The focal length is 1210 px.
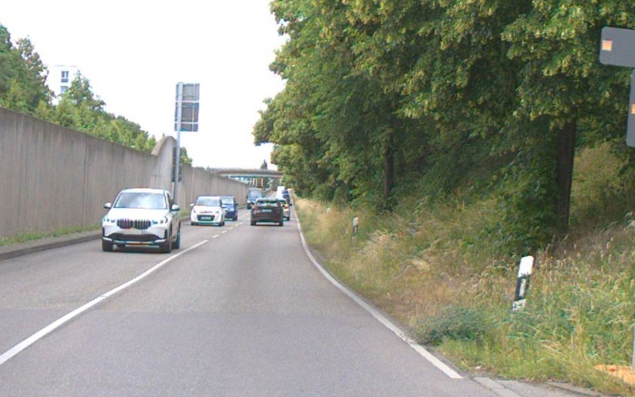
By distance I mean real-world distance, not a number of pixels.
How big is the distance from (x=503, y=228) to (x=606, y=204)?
1.96 meters

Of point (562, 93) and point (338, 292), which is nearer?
point (562, 93)

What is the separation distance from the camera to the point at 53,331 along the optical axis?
1327 centimetres

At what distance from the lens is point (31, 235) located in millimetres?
32487

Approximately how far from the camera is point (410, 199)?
3712 cm

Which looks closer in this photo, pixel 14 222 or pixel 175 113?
pixel 14 222

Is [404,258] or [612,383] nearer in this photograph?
[612,383]

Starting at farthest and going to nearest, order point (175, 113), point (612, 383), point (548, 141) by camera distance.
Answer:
point (175, 113)
point (548, 141)
point (612, 383)

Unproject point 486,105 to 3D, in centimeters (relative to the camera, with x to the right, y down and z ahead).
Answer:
(239, -125, 1731)

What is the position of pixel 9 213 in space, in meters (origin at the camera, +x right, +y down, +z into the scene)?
(-8.07, 0.38, 31.18)

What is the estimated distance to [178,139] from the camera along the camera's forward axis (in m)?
73.6

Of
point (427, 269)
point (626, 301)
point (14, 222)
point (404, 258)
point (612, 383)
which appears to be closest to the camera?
point (612, 383)

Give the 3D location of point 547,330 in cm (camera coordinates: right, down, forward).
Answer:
(210, 114, 1118)

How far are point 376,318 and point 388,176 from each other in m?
23.2

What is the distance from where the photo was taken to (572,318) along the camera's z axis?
1275 centimetres

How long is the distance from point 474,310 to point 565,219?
5932mm

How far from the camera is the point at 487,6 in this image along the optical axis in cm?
1496

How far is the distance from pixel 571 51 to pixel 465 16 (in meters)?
1.54

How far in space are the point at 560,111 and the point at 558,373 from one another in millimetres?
5495

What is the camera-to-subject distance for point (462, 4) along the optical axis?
15297 mm

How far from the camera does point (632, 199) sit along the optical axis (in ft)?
62.2

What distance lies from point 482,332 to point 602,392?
2950mm

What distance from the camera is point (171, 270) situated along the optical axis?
24.7m
